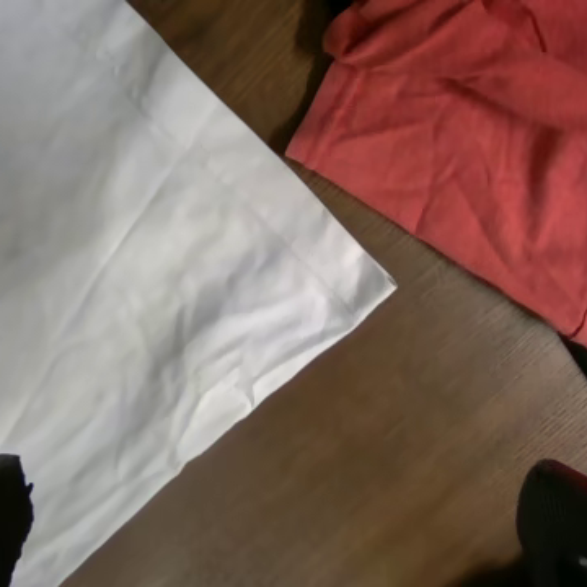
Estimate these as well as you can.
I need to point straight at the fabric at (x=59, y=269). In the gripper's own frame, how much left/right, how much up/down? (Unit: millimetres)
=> It's 103 millimetres left and 23 millimetres down.
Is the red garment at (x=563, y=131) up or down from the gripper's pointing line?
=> Shift up.
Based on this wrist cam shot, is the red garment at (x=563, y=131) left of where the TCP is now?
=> No
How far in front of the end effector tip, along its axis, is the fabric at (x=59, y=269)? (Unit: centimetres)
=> 15.9 centimetres along the approach axis.
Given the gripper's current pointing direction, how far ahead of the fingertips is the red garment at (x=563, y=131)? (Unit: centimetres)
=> Roughly 14.6 centimetres ahead of the tips.
